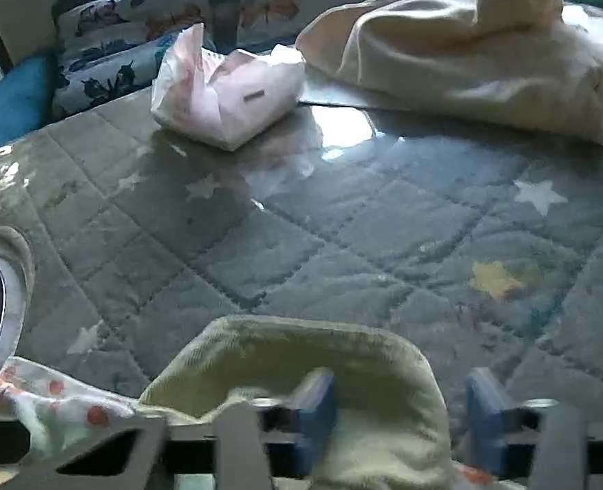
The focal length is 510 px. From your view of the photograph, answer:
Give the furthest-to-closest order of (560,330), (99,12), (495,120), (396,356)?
(99,12)
(495,120)
(560,330)
(396,356)

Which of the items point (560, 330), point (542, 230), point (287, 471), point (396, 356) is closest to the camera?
point (287, 471)

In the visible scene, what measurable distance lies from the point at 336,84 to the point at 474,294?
225 mm

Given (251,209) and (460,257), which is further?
(251,209)

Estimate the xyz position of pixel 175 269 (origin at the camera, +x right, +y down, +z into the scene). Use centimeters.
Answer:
(-6.6, 1.2, 26.0)

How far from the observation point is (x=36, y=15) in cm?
178.8

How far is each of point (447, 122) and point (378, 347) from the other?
0.189m

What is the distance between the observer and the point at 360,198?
25.9 cm

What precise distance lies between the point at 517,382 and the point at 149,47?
1.678 m

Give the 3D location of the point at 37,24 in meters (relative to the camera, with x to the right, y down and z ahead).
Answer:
(-1.154, -0.909, 1.811)

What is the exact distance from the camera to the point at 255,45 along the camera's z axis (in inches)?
60.93

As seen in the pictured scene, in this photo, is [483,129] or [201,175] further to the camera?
[201,175]

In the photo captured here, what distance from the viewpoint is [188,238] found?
27.7cm

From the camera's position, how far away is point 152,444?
0.080 meters

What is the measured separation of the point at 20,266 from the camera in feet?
1.053

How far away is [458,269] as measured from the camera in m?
0.206

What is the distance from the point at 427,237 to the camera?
8.83 inches

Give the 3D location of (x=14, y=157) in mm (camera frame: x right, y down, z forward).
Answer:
(-318, -95, 492)

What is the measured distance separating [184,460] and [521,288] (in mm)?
150

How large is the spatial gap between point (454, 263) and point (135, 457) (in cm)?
16.3

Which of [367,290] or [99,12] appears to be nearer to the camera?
[367,290]

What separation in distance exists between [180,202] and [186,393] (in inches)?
6.08

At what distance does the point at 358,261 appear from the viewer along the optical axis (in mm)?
226
